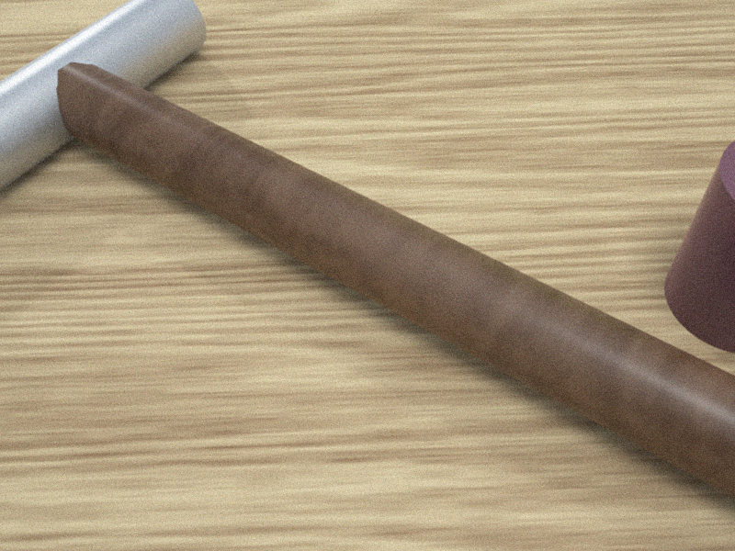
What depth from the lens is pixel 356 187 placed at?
241 mm

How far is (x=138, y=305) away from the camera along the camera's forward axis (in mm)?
213

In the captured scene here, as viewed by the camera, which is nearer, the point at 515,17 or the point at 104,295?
the point at 104,295

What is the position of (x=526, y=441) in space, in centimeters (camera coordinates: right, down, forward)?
(3.9, 4.1, 18.4)

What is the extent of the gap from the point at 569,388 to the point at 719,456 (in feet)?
0.112

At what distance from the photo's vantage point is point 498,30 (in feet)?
0.965

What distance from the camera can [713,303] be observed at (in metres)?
0.191

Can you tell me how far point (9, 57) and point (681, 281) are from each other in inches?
10.06

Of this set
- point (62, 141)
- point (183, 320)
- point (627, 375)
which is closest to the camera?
point (627, 375)

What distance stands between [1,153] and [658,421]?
7.88 inches

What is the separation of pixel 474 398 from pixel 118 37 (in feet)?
0.560

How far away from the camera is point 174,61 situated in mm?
273

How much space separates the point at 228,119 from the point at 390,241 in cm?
10.1

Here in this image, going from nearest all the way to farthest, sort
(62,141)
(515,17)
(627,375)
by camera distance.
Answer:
(627,375) → (62,141) → (515,17)

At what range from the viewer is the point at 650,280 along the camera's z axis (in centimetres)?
21.4

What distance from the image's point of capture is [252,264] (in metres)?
0.222

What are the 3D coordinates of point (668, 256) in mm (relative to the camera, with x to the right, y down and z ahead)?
(89, -6, 220)

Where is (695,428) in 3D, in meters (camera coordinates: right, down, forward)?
(0.071, 0.033, 0.161)

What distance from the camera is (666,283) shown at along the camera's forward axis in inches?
8.30

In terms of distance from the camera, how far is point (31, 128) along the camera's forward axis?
0.234 metres

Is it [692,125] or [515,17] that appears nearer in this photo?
[692,125]

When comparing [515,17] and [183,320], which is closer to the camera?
[183,320]

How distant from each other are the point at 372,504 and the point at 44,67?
0.173 meters
